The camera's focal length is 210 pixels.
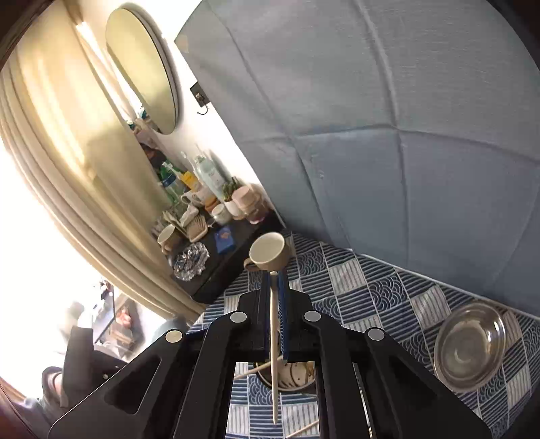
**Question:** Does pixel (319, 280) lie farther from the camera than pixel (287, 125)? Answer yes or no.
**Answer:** Yes.

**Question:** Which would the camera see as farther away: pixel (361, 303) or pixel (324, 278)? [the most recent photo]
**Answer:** It would be pixel (324, 278).

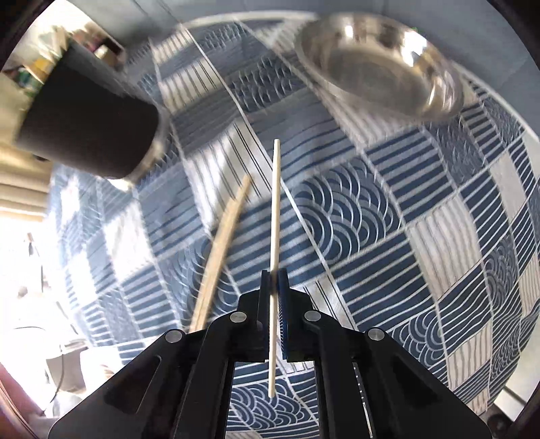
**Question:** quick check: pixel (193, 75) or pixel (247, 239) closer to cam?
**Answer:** That's pixel (247, 239).

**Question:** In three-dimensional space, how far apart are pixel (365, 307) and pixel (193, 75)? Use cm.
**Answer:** Close to 31.4cm.

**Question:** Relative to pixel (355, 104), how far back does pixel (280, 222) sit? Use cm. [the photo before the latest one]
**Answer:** Close to 44.0cm.

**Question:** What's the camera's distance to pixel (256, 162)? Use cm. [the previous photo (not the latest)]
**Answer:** Approximately 48.4cm.

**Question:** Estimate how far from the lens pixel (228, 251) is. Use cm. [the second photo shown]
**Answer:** Approximately 16.8cm.

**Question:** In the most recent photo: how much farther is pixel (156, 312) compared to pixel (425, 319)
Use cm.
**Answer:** 5.1cm.

